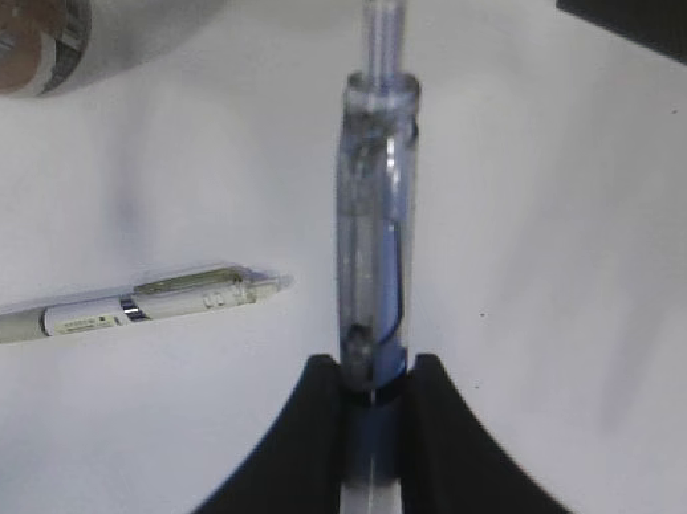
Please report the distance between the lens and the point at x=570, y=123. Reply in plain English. Along the camera's viewing axis, the point at x=570, y=123 is 26.0 cm out.
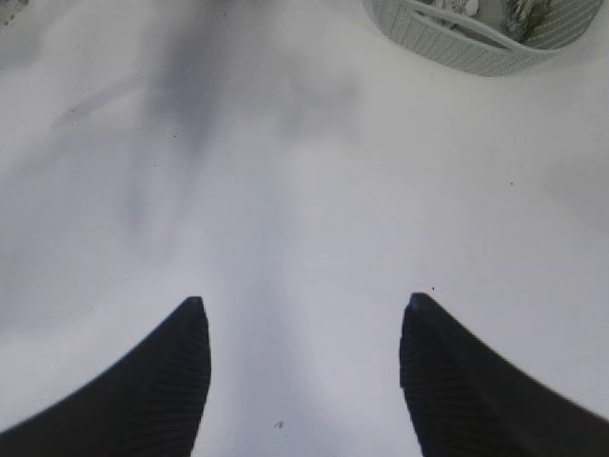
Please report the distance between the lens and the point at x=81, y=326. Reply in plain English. Along the camera's viewing axis, the point at x=81, y=326 is 37.3 cm out.
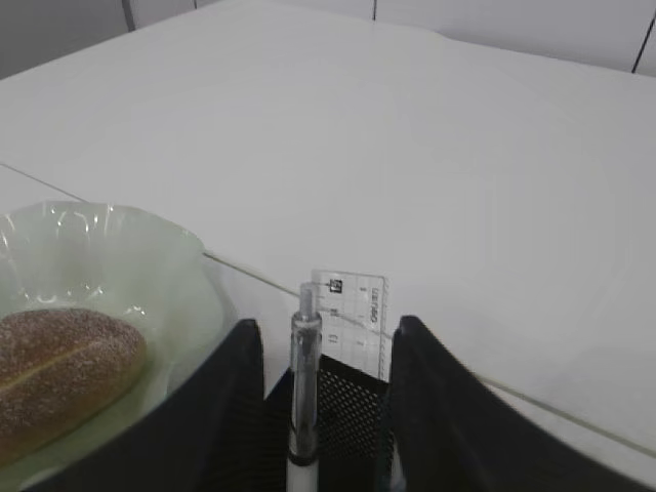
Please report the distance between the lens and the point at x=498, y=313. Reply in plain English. Along the camera's viewing axis, the point at x=498, y=313 is 34.8 cm out.
